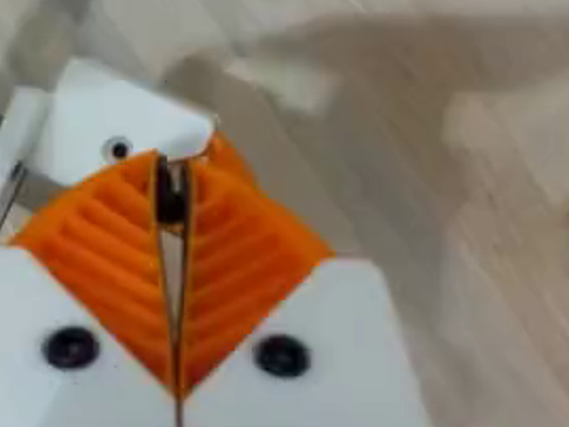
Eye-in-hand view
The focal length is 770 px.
The point at 457,45 is at a depth of 404 mm.
The direct distance between the point at 324,100 and the point at 381,223 works out to 72 mm.
The difference in camera distance, the point at 324,100 minus the point at 13,383, is 279 mm.
The point at 151,15 appears at a camera distance of 407 mm.
Between the point at 47,301 and the point at 301,195, the greater distance from the camera belongs to the point at 301,195.
In camera coordinates, the point at 381,223 has a depth of 423 mm.
